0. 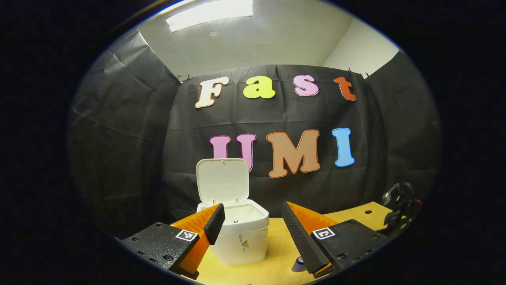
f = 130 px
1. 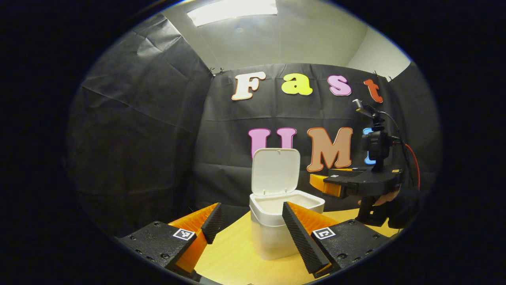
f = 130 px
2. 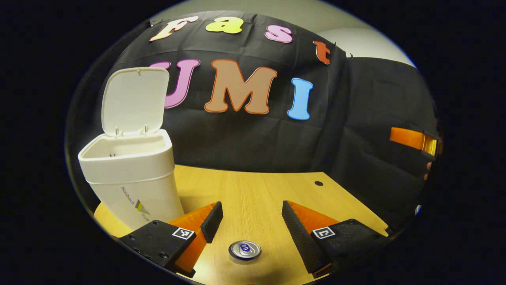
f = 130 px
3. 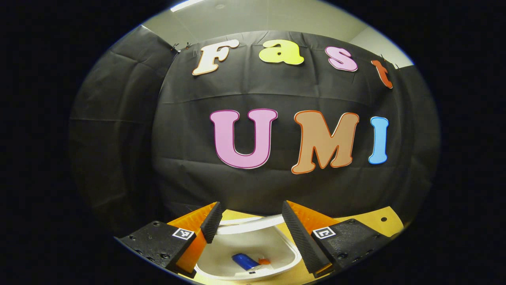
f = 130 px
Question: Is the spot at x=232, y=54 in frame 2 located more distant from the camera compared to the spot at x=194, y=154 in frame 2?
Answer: No

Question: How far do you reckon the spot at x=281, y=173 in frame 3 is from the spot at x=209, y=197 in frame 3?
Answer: Close to 0.442 meters.

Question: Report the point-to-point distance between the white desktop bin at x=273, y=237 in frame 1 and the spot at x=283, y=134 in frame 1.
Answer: My estimate is 0.649 meters.

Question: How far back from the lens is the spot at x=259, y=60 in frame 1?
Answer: Somewhere near 1.710 meters.

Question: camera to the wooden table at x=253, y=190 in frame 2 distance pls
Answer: About 0.495 meters from the camera.

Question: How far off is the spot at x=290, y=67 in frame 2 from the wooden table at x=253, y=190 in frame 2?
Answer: ~0.726 meters

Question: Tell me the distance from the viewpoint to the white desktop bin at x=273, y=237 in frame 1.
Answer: The white desktop bin at x=273, y=237 in frame 1 sits about 0.265 meters away.

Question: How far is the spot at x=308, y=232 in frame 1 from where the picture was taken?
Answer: About 0.070 meters from the camera.

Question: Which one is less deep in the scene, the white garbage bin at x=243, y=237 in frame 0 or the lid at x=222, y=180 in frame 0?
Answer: The nearer one is the white garbage bin.

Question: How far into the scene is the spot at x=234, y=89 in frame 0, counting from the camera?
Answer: Looks like 0.851 meters.

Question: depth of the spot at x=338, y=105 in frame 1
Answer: Somewhere near 0.679 meters.

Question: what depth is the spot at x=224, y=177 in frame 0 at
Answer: It's roughly 0.429 meters from the lens.

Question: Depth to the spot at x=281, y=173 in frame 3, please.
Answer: Approximately 0.539 meters.

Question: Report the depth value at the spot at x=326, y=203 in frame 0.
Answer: Maybe 0.646 meters.

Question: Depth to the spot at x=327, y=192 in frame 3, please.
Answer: It's about 0.509 meters away.

